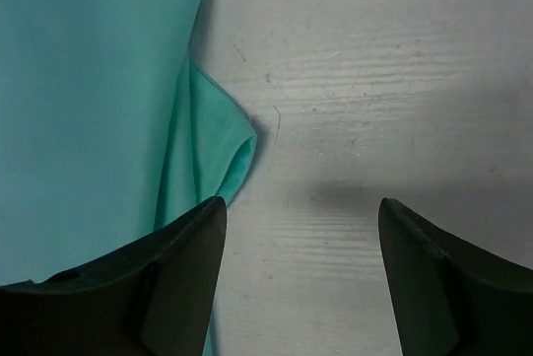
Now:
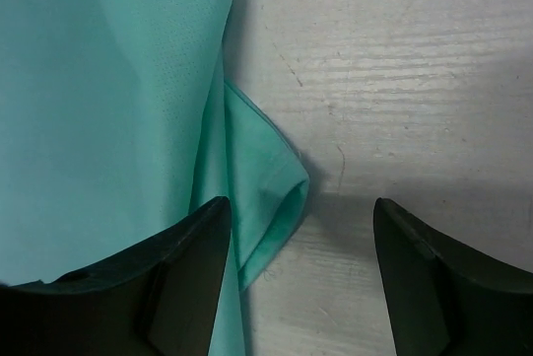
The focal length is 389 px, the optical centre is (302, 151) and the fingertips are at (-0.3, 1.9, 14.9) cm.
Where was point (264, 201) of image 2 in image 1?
[221, 157]
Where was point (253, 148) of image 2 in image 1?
[211, 114]
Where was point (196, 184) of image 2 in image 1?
[167, 157]
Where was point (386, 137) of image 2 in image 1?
[310, 97]
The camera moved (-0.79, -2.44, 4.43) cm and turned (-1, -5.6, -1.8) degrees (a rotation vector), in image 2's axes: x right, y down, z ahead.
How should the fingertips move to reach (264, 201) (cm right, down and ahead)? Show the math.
In image 1: (221, 157)
Lens distortion: small
Corrected for the turn = (221, 157) rotated by (1, 5.6, 1.8) degrees = (260, 148)
Disparity in y = 148 - 201 = -53 px
Pixels from centre = 148 - 151 = -3 px
Depth = (focal length * move down - pixels from centre * move ahead) / disparity = (389 * (-2.44) - (-3) * 4.43) / (-53) = (-949.16 - (-13.29)) / (-53) = -935.87 / (-53) = 17.7 cm
Right of the camera = (x - centre x) * depth / focal length = (264 - 302) * 17.7 / 389 = -1.7 cm
Down from the camera = (y - centre y) * depth / focal length = (201 - 151) * 17.7 / 389 = 2.3 cm
Offset = (right, down, depth) - fingertips = (-1.7, 2.3, 17.7) - (-0.3, 1.9, 14.9) = (-1.4, 0.4, 2.8) cm
If I closed now, would that point be between the fingertips? no
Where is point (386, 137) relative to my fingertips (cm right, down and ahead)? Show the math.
In image 1: (310, 97)
Lens distortion: small
Corrected for the turn = (310, 97) rotated by (1, 5.6, 1.8) degrees = (350, 91)
Disparity in y = 91 - 137 = -46 px
Pixels from centre = 91 - 151 = -60 px
Depth = (focal length * move down - pixels from centre * move ahead) / disparity = (389 * (-2.44) - (-60) * 4.43) / (-46) = (-949.16 - (-265.8)) / (-46) = -683.36 / (-46) = 14.9 cm
Right of the camera = (x - centre x) * depth / focal length = (386 - 302) * 14.9 / 389 = 3.2 cm
Down from the camera = (y - centre y) * depth / focal length = (137 - 151) * 14.9 / 389 = -0.5 cm
Offset = (right, down, depth) - fingertips = (3.2, -0.5, 14.9) - (-0.3, 1.9, 14.9) = (3.5, -2.4, 0.0) cm
If I closed now, would that point be between the fingertips? no
